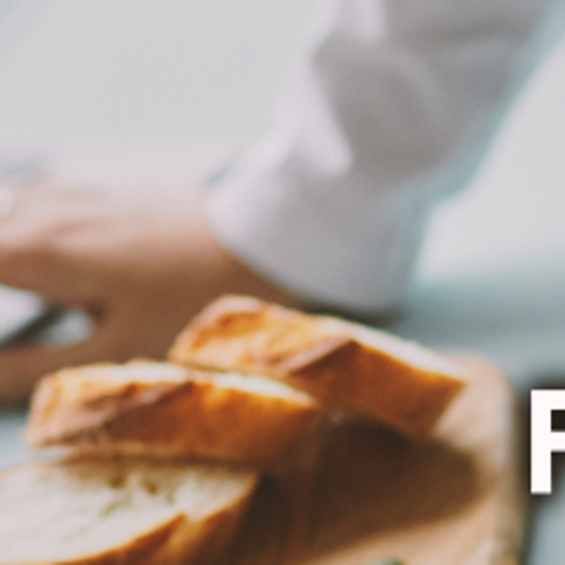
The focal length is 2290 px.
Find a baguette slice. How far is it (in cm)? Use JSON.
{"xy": [323, 360], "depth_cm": 81.1}
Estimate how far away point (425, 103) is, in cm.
98.3
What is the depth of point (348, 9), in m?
0.996
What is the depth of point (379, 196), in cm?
97.9
